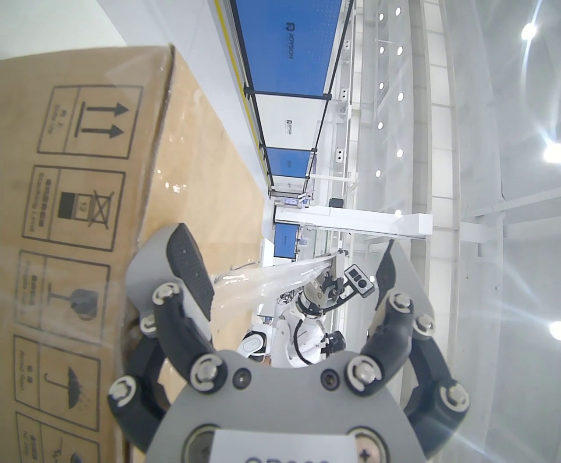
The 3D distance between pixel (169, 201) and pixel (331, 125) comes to 6.85 meters.
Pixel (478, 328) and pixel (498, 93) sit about 4.25 meters from each other.
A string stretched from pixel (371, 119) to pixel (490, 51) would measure 3.19 meters.
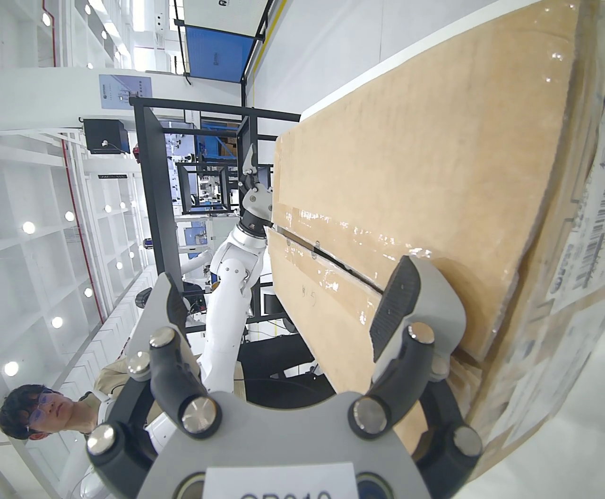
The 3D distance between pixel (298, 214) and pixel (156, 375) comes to 0.21 meters.
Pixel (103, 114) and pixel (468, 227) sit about 4.01 meters from each other.
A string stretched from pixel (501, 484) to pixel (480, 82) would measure 0.38 meters.
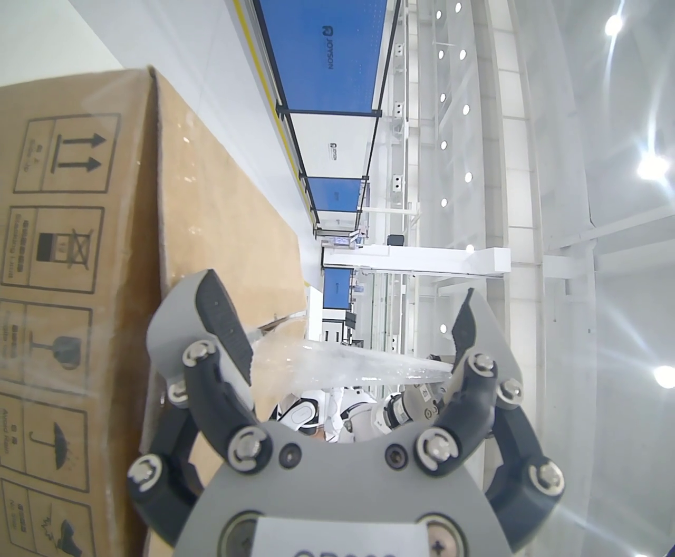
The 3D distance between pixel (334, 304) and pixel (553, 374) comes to 5.01 meters.
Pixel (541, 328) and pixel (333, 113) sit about 4.83 meters from each other.
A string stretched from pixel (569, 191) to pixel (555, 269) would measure 1.28 meters.
